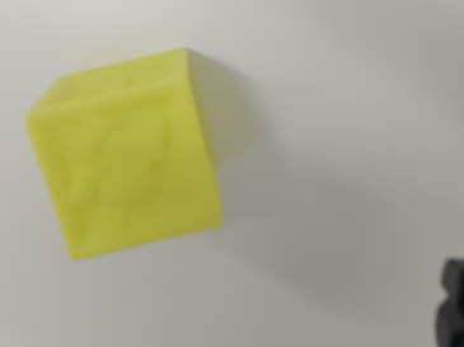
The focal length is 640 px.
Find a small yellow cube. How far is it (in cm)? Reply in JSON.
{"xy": [116, 132], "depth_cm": 20.7}
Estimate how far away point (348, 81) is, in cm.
25.4
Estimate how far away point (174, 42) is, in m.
0.248
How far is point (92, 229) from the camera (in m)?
0.214
